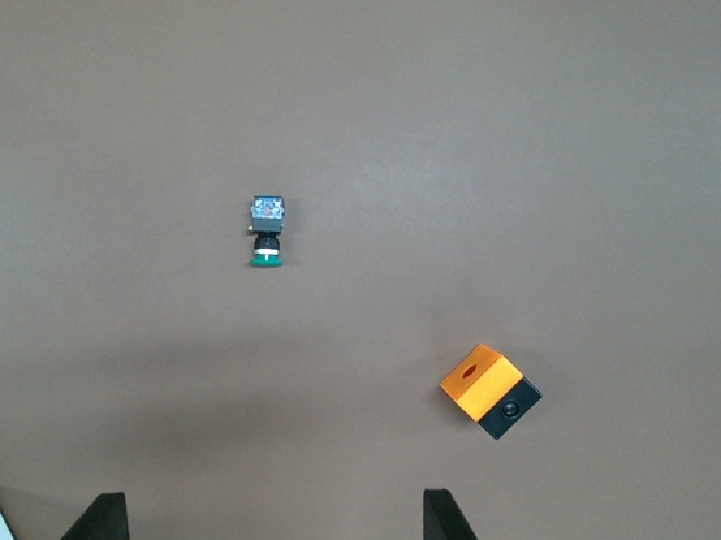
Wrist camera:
gripper approach distance the orange block at <488, 389>:
36.7 cm
the green-capped button at <267, 237> observed depth:
57.6 cm
the green-capped button at <267, 237> vertical misalignment, end effector frame:
up by 9.9 cm
side offset from the fingertips to the green-capped button at <267, 237>:
left by 3.3 cm
the orange block at <488, 389> left or right of hand:
right
